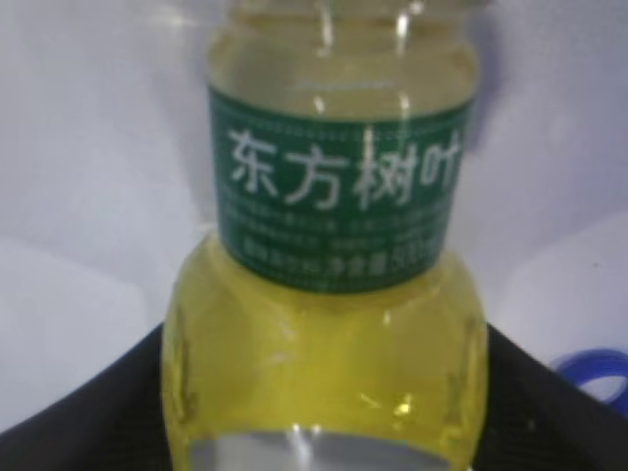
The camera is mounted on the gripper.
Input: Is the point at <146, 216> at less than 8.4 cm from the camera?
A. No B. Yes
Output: A.
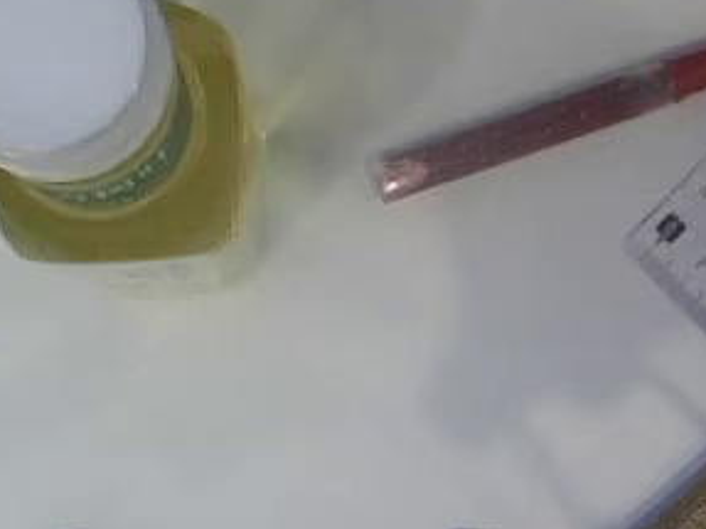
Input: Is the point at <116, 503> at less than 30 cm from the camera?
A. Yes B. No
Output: B.
